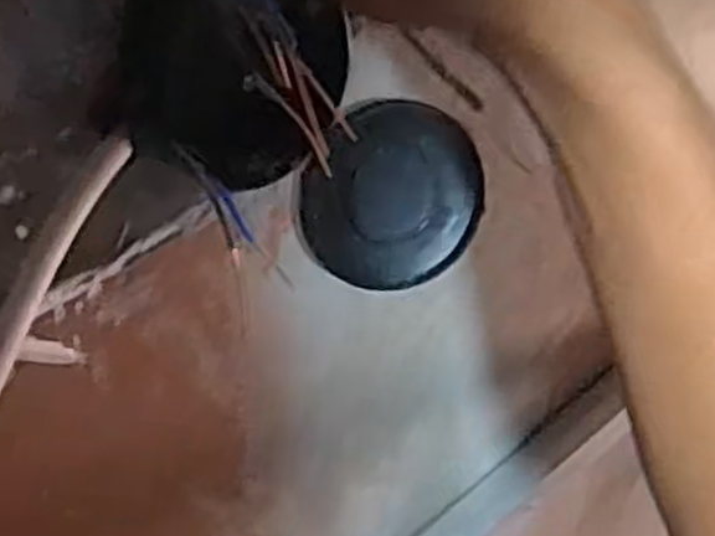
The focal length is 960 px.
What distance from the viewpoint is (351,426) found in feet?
1.819

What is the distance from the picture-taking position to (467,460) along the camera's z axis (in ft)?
2.173

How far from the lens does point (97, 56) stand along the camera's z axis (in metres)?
0.346

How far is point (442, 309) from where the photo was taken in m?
0.559

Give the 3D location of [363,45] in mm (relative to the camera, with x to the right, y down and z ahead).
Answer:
(3, -97, 439)

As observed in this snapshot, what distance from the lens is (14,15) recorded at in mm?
326

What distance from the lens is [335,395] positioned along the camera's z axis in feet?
1.738

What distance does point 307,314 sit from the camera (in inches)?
18.77

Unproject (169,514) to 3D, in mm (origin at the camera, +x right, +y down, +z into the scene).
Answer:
(-93, 124, 479)

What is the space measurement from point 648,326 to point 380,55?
0.215m

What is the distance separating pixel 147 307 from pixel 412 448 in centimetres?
25.3

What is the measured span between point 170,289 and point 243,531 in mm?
174

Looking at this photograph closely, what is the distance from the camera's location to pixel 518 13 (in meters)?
0.255

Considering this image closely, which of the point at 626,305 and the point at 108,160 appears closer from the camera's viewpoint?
the point at 626,305

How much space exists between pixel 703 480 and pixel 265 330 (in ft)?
0.781

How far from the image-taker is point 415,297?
540 mm

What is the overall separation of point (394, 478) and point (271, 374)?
164mm

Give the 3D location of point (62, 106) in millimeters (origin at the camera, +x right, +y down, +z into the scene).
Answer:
(-99, -54, 345)

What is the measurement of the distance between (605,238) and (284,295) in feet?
0.700
